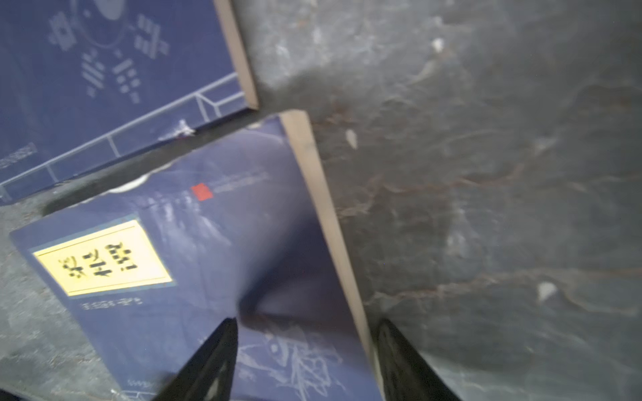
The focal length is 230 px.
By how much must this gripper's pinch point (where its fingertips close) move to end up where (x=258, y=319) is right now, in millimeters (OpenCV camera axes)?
(-19, -2, 3)

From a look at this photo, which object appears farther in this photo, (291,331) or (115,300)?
(115,300)

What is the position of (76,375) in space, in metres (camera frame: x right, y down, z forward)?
(-0.203, 0.145, 0.199)

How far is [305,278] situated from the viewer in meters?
0.083

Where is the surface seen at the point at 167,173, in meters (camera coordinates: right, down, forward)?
(-0.050, -0.009, 0.081)

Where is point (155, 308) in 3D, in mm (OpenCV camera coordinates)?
(-77, 52, 115)

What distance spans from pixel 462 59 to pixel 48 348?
34.4 centimetres

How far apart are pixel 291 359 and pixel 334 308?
38mm

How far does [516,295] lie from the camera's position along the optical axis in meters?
0.076

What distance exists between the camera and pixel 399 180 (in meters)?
0.076

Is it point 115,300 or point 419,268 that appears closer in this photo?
point 419,268

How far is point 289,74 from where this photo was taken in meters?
0.076

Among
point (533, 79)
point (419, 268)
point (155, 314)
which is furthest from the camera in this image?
point (155, 314)

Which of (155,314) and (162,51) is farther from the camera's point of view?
(155,314)

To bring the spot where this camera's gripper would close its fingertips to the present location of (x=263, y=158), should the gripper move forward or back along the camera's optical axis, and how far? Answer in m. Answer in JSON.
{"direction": "back", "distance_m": 0.025}

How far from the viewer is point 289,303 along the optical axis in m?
0.090

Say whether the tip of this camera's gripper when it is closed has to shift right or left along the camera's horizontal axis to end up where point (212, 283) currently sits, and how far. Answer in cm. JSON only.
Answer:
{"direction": "left", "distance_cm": 3.9}

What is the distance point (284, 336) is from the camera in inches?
3.83

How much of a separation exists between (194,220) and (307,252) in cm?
4.4

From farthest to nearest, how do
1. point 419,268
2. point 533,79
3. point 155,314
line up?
1. point 155,314
2. point 419,268
3. point 533,79

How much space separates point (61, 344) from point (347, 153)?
0.277 metres

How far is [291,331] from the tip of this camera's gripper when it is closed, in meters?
0.006

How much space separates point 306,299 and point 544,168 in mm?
85

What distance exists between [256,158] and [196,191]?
0.028 metres

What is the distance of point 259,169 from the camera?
0.072 m

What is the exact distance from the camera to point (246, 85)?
76 mm

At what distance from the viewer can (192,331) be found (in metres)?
0.113
